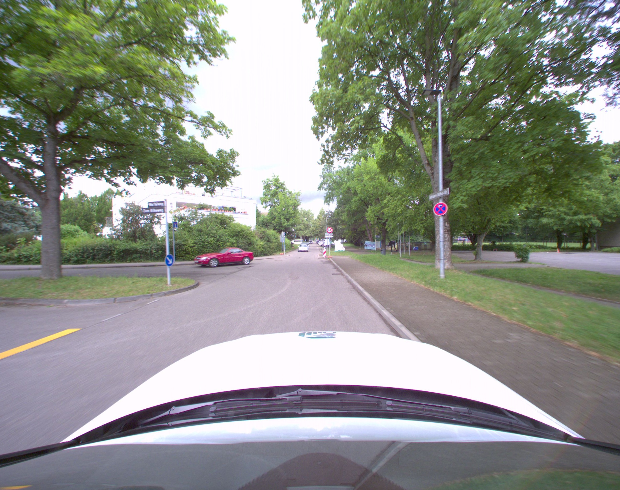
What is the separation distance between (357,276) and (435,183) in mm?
5123

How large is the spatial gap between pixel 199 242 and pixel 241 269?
736 centimetres

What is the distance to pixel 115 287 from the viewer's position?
7235 millimetres

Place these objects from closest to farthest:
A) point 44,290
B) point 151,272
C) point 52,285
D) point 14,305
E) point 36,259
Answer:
1. point 14,305
2. point 44,290
3. point 52,285
4. point 151,272
5. point 36,259

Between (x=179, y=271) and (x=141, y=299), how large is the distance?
7.41m

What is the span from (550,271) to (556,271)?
0.25 metres

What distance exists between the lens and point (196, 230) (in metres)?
19.2

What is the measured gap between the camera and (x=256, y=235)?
1058 inches

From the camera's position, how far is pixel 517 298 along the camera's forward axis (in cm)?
487

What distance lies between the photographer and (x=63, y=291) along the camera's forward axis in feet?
22.3

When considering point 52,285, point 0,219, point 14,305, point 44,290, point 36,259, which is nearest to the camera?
point 14,305

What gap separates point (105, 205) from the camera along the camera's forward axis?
43.7 meters

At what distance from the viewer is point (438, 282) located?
681 centimetres

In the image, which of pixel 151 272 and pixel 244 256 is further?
pixel 244 256

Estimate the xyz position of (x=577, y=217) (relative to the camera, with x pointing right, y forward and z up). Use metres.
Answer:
(31.60, 27.92, 3.05)

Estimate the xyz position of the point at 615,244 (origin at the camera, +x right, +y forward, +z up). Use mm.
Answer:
(37161, 28646, -73)

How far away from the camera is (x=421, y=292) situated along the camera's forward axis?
20.8 feet

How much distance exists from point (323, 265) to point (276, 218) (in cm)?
3183

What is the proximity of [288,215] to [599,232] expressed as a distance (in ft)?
148

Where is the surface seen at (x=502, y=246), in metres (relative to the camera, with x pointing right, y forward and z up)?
(33.34, 41.03, -0.48)

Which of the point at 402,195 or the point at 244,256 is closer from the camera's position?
the point at 244,256

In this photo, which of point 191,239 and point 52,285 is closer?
point 52,285

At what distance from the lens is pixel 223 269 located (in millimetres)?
14209
